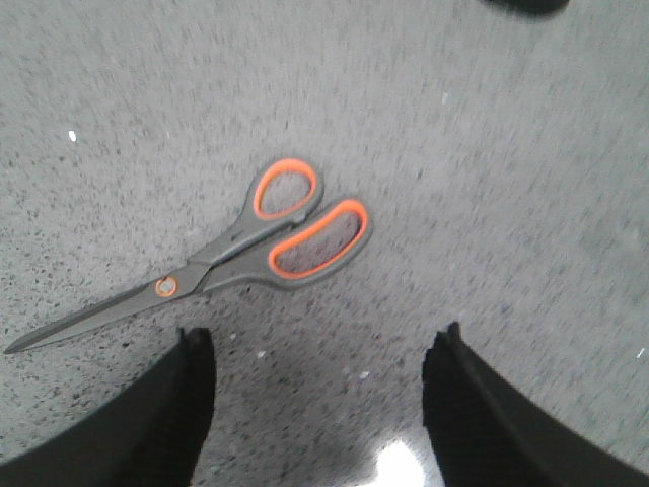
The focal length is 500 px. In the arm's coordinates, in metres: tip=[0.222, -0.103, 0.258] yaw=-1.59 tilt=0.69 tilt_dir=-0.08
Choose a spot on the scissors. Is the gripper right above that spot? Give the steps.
Scissors: pixel (244, 256)
Spot straight below the gripper: (298, 380)
Gap right in the image ≈ -0.032 m
Gap up in the image ≈ 0.063 m
Image right, in the arm's axes = (cos(yaw), sin(yaw)) = (cos(-1.59), sin(-1.59)) = (-0.019, -1.000)
Image up, in the arm's axes = (-sin(yaw), cos(yaw)) = (1.000, -0.019)
Move = gap right × image right + gap up × image up = -0.032 × (-0.019, -1.000) + 0.063 × (1.000, -0.019) = (0.064, 0.031) m
Target = tip + move = (0.222, -0.103) + (0.064, 0.031) = (0.286, -0.072) m
Length of the move = √(0.064² + 0.031²) = 0.071 m
Lined up (within 0.02 m)? 0.071 ≥ 0.02, so no
